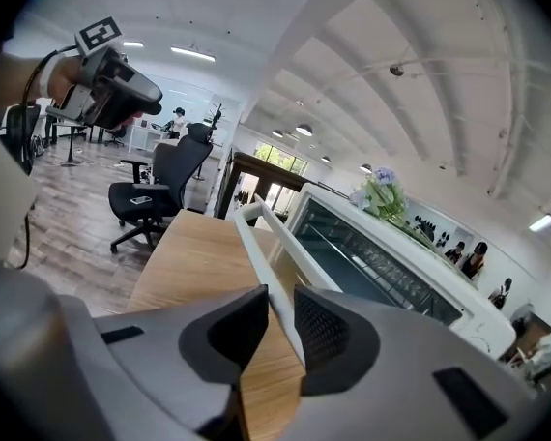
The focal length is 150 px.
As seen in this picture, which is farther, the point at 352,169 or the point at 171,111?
the point at 352,169

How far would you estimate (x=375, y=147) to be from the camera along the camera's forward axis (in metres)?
5.199

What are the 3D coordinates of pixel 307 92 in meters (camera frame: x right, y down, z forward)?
(1.031, -4.222, 3.787)

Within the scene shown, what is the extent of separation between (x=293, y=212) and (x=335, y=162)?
7478 mm

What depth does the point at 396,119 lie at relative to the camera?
275.6 cm

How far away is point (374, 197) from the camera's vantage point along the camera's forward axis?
0.249 metres

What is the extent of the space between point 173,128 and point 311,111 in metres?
4.865

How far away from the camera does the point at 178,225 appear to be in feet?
1.374

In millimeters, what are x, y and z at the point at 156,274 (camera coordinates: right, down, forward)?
(-254, 115, 254)

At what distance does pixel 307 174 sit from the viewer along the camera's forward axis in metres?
7.114

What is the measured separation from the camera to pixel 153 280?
0.782 ft

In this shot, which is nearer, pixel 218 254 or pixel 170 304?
pixel 170 304

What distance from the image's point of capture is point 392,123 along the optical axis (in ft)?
10.304

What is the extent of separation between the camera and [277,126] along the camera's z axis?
6.014m

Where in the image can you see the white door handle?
[260,228]

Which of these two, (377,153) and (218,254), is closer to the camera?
(218,254)

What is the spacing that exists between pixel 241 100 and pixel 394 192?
551.3 cm

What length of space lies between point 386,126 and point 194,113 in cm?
624.1
